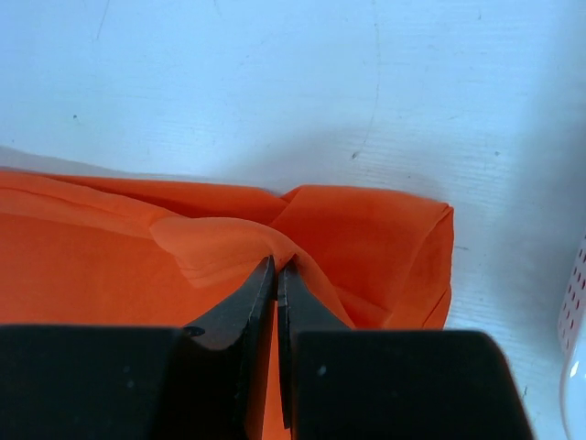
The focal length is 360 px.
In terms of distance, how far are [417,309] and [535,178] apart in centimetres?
11.2

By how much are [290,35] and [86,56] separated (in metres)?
0.20

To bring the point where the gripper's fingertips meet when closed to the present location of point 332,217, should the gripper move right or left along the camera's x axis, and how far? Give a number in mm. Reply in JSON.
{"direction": "right", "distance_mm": 35}

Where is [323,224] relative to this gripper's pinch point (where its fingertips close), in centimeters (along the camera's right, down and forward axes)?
(2.8, -1.8, 11.1)

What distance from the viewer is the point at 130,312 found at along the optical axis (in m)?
0.34

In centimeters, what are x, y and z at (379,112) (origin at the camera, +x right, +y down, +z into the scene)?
(6.0, -7.9, 24.8)

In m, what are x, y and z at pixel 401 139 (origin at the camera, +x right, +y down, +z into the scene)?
(0.074, -0.059, 0.246)

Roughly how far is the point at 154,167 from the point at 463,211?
0.25 meters

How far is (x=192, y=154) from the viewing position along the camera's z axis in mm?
299

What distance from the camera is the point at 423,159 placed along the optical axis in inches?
9.59

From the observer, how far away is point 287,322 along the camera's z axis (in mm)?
84

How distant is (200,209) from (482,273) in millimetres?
215

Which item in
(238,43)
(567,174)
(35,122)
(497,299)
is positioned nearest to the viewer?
(567,174)

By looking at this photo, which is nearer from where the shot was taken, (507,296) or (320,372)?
(320,372)

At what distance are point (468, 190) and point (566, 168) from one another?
56 millimetres

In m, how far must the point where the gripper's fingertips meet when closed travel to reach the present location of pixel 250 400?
0.09

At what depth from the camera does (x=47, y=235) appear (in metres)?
0.36

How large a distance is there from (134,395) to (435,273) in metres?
0.24

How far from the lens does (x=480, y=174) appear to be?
23.4cm

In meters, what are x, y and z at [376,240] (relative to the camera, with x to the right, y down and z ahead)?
(0.058, 0.010, 0.249)

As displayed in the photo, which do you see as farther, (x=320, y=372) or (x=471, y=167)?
(x=471, y=167)

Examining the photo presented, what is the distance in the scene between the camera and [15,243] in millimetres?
382

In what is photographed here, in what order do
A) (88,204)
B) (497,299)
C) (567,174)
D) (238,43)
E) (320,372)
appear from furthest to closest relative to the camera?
(88,204) > (238,43) > (497,299) > (567,174) > (320,372)

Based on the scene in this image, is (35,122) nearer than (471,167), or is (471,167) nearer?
(471,167)

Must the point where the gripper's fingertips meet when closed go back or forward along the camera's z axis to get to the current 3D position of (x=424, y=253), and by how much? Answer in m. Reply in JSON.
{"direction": "forward", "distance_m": 0.092}

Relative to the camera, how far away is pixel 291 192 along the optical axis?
273 mm

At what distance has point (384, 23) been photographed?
0.24 metres
